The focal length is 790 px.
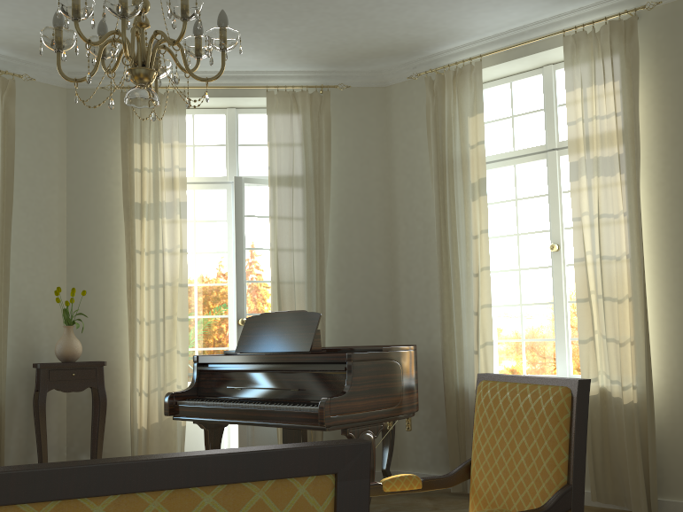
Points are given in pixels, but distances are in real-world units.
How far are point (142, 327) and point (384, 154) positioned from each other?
8.47 feet

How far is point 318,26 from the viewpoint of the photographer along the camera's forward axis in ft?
19.6

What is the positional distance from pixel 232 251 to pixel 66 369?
70.2 inches

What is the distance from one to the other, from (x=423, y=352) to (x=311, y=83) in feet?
8.43

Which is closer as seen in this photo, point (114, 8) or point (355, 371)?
point (114, 8)

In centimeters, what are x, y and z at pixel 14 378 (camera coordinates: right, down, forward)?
(-263, 99, 634)

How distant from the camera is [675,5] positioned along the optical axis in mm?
5406

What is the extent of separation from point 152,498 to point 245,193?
6.07 meters

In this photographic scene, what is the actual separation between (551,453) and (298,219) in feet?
14.8

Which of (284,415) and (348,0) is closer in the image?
(284,415)

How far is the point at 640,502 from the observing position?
16.8ft

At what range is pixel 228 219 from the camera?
719cm

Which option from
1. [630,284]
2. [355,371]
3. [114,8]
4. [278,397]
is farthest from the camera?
[630,284]

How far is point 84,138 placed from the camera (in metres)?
6.89

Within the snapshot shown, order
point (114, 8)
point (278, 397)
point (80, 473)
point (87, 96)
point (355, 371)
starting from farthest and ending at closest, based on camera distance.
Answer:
point (87, 96)
point (278, 397)
point (355, 371)
point (114, 8)
point (80, 473)

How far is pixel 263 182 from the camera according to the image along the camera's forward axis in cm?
705

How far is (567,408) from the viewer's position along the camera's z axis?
245 centimetres

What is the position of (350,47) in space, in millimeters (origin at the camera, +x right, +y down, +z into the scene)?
(73, -1691, 6426)

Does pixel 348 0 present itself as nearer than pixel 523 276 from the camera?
Yes

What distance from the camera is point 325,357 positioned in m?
4.73

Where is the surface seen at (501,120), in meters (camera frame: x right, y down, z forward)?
(1.35, -1.14, 6.63)

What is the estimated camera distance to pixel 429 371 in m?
6.58

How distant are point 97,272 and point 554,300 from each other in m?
3.84
